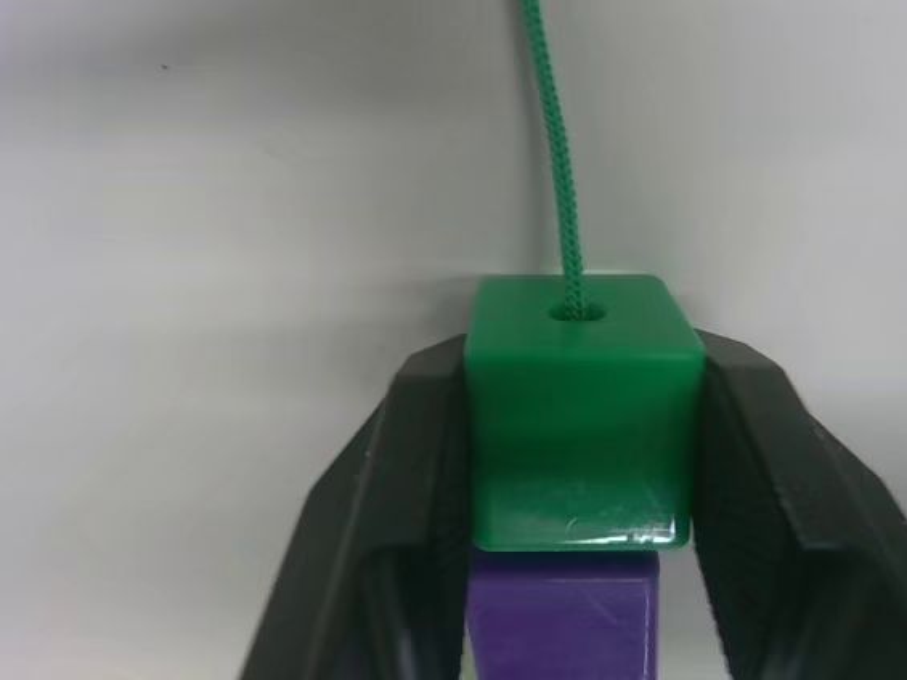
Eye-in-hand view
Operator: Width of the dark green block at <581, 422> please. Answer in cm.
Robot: That'd be about 2.7 cm.
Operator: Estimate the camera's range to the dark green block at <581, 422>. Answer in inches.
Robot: Its depth is about 3.0 in.
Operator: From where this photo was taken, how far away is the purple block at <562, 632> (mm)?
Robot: I'd say 90 mm.
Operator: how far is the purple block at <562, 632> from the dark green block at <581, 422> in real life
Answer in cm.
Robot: roughly 3.6 cm
